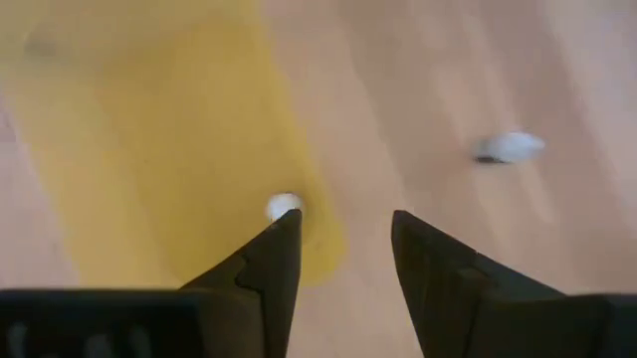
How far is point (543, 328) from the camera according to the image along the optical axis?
4.2cm

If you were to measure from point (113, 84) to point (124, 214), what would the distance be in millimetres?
90

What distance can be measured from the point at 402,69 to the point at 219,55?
12.8cm

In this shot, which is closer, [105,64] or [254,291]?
[254,291]

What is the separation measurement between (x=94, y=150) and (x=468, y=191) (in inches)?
10.23

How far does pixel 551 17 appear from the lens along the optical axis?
0.754 ft

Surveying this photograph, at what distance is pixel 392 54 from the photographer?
0.226 m

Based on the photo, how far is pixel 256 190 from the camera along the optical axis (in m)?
0.220

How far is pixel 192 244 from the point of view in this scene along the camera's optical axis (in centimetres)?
21.7

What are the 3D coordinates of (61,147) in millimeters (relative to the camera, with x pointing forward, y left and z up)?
(217, 176, 22)

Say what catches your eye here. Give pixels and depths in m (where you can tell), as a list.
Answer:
- tray (170, 149): 0.219 m
- white-topped bottle (284, 207)

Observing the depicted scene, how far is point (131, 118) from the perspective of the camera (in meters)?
0.219

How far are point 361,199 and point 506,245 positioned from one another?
10.7 cm

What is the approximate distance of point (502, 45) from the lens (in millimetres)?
228

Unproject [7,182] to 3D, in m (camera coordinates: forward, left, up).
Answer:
(0.216, 0.211, -0.002)

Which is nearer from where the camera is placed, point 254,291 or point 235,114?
point 254,291

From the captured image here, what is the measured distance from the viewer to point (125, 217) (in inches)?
8.53
